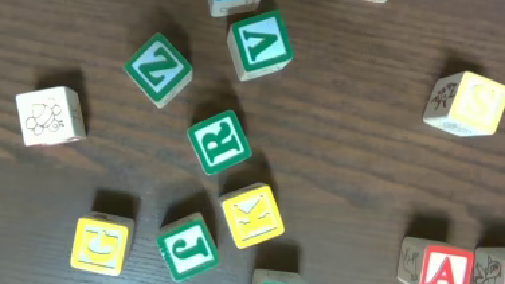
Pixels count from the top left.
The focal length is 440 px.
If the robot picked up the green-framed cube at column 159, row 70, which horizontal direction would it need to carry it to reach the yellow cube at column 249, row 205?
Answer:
right
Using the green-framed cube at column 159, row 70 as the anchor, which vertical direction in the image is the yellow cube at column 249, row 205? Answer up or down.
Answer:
down
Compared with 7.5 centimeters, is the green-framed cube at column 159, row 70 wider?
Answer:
No.
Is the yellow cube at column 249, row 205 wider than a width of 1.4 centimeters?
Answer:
Yes.
